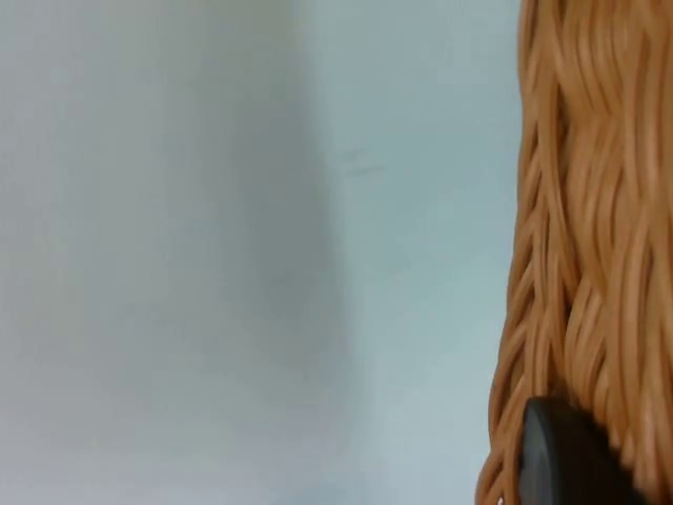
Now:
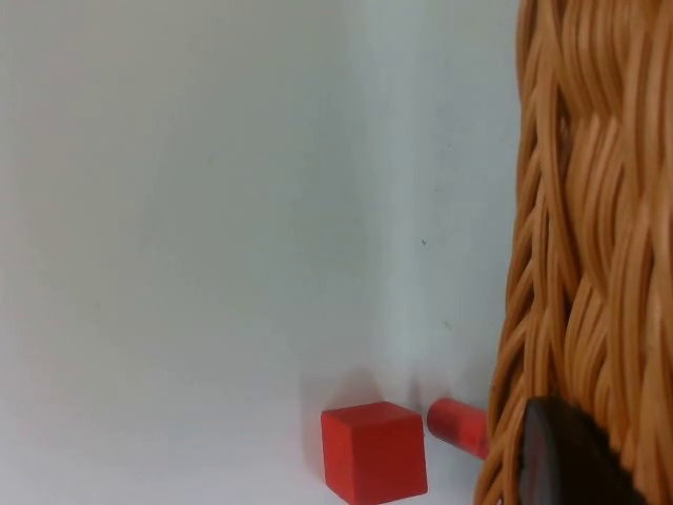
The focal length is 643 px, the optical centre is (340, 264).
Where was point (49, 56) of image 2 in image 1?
out of view
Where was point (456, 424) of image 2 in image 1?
out of view
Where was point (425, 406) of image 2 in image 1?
out of view
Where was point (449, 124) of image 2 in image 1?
out of view
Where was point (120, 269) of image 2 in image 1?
out of view
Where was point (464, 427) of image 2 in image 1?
out of view
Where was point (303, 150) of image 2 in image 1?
out of view
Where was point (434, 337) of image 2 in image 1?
out of view
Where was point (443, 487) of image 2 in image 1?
out of view
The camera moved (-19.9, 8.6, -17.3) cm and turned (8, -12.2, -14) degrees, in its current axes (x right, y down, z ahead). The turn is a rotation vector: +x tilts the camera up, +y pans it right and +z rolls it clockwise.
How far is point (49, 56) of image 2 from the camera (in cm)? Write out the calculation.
In image 1: out of view, so can't triangulate
Depth ≈ 36.8 cm
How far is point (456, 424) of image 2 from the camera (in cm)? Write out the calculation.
In image 1: out of view, so can't triangulate
Depth ≈ 42.1 cm
